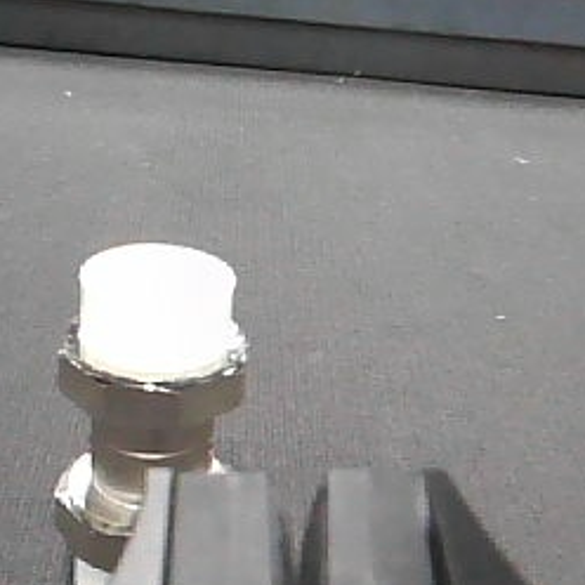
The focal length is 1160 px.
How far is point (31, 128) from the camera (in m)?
0.70
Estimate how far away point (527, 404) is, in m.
0.44
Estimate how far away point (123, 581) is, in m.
0.10
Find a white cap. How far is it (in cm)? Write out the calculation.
Location: (159, 300)
Endpoints: (81, 312), (229, 312)
Size in pixels = 229 − 81 = 148 px
Real size ≈ 4.0 cm
Depth = focal length × real size ÷ size in pixels = 1160 × 4.0 ÷ 148 = 31.4 cm
